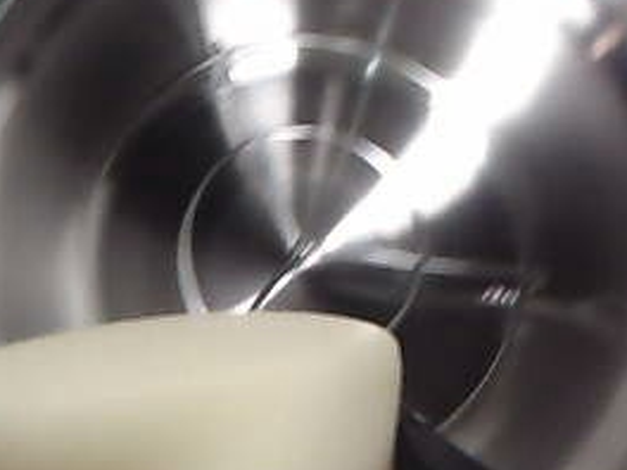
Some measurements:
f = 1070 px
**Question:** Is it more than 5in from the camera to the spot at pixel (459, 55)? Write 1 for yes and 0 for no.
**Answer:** 1

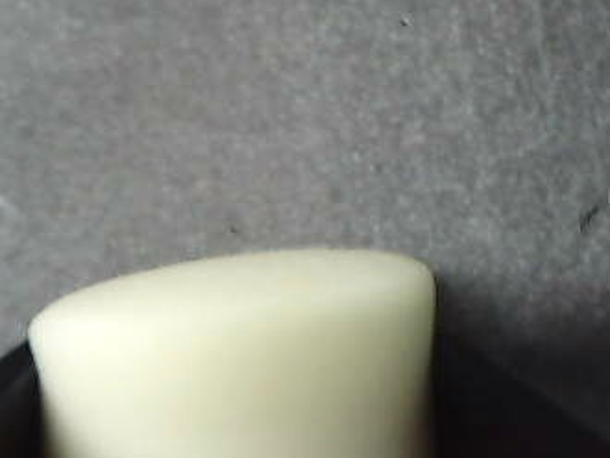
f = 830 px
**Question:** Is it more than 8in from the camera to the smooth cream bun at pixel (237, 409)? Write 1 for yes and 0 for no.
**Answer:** 0

